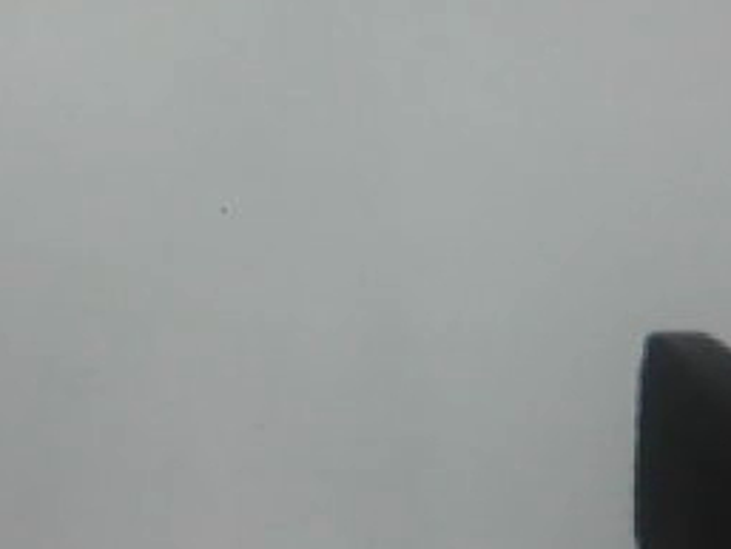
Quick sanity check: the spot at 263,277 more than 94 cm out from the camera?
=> No
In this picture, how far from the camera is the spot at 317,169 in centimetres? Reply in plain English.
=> The camera is 46.8 cm from the spot at 317,169.
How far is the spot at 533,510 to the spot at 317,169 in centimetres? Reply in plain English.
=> Around 13.1 cm, point to point.
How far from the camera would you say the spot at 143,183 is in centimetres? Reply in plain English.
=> It's roughly 45.8 cm from the lens.
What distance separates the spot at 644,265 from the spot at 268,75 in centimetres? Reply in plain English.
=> It's about 14.0 cm.
